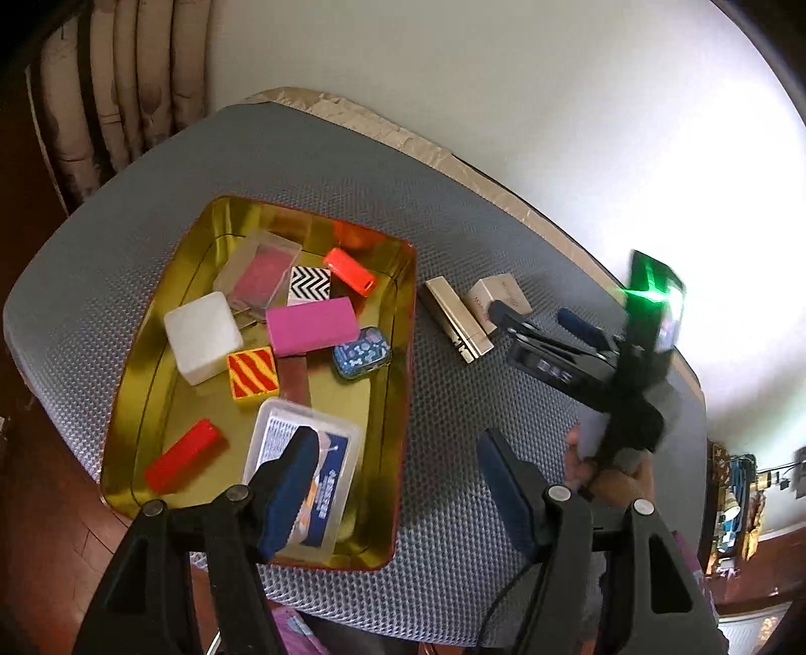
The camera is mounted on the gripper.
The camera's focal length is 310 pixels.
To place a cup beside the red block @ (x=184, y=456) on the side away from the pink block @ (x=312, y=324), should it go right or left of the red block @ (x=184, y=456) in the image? left
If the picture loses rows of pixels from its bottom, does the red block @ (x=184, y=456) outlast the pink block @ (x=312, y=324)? no
